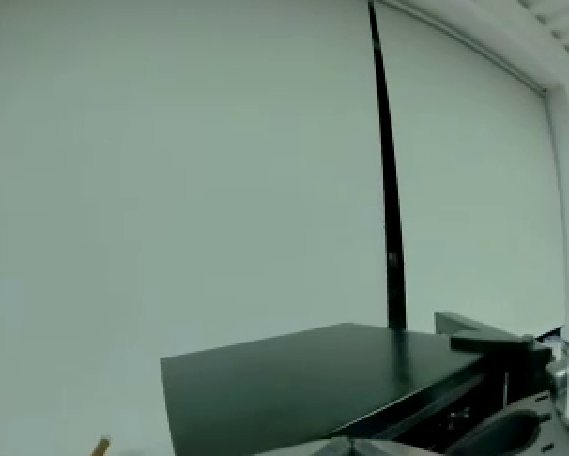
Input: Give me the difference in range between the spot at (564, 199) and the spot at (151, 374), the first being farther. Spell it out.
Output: Eighty-three centimetres.
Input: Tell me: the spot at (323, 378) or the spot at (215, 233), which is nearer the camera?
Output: The spot at (323, 378).
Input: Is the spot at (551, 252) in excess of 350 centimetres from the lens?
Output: No.
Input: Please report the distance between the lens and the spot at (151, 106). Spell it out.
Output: Ninety-five centimetres.
